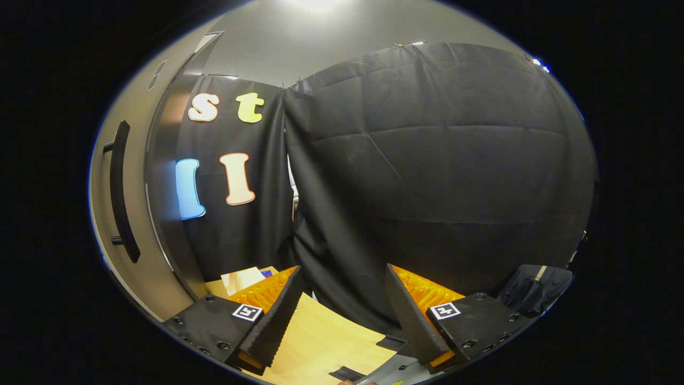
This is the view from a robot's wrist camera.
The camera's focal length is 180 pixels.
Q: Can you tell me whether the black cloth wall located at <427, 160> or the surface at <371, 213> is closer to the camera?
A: the black cloth wall located at <427, 160>
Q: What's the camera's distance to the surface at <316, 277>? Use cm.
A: around 95.1 cm
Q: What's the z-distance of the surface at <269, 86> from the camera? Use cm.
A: around 89.1 cm
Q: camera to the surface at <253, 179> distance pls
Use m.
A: around 0.858 m
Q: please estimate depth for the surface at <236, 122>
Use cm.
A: around 75.0 cm
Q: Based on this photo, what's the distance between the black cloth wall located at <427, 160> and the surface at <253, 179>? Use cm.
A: around 86.1 cm
